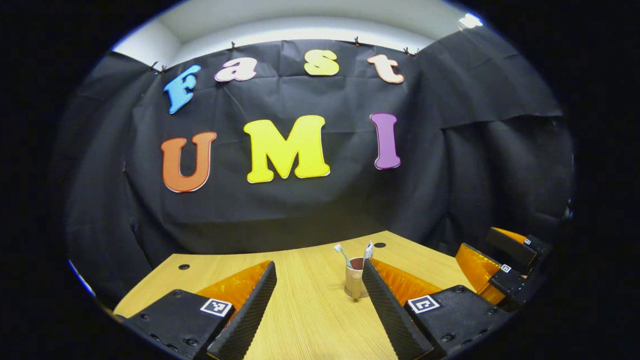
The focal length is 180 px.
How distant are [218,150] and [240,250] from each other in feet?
1.20

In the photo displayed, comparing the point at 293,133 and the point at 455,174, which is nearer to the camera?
the point at 293,133

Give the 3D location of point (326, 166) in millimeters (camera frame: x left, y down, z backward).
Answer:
(-21, -45, -538)

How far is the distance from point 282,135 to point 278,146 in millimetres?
40

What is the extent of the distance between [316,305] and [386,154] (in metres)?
0.55

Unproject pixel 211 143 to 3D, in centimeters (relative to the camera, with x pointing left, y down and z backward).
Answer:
(32.9, -13.3, -45.9)

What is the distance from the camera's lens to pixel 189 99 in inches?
16.93

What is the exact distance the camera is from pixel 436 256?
0.41 metres

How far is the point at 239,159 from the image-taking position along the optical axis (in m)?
0.47

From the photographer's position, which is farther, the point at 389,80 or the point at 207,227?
the point at 389,80

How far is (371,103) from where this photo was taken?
1.837 feet

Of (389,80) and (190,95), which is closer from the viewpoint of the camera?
(190,95)

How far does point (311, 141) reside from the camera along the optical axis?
519 mm

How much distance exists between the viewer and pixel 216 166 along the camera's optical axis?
1.503ft

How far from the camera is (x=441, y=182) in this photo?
2.103 feet

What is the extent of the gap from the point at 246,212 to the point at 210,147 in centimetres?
25.1

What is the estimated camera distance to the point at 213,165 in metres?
0.46

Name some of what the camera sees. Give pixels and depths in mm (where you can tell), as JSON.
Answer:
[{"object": "pale wooden desktop", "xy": [310, 320], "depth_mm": 244}, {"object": "small tan cup", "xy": [355, 280]}, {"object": "toothpaste", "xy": [368, 250]}, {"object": "toothbrush", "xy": [342, 254]}]
